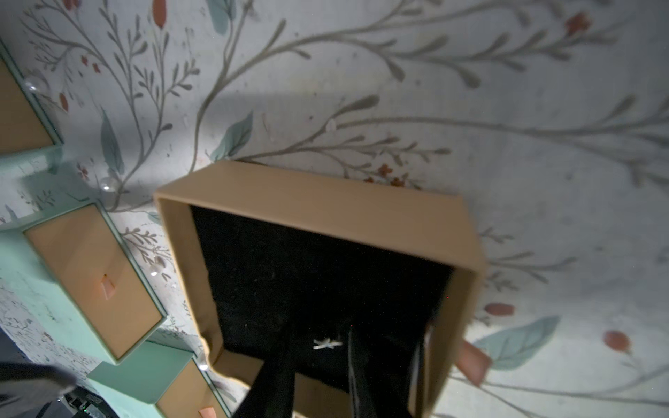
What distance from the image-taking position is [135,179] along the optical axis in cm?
12.3

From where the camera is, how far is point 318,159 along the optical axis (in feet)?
0.269

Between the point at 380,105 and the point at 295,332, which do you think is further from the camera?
the point at 295,332

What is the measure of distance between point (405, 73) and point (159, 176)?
117mm

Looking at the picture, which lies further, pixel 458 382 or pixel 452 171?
pixel 458 382

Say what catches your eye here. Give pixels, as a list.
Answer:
- tan drawer (318,202)

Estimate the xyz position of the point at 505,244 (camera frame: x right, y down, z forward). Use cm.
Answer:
(5.5, 1.1, 7.1)

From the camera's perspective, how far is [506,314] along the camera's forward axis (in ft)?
0.264

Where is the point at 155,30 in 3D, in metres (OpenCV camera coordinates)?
(-0.061, -0.059, 0.084)

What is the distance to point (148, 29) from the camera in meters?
0.085

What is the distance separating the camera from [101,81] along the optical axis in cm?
10.3

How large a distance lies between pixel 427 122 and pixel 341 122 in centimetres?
2.5

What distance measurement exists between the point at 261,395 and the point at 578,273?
0.095 meters

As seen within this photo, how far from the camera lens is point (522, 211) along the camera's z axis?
6.6 cm

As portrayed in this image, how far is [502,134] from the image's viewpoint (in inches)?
2.40

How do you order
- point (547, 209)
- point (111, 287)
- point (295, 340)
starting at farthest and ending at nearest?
1. point (111, 287)
2. point (295, 340)
3. point (547, 209)

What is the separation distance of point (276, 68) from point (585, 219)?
96mm

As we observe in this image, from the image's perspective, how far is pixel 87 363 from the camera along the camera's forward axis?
1.064ft
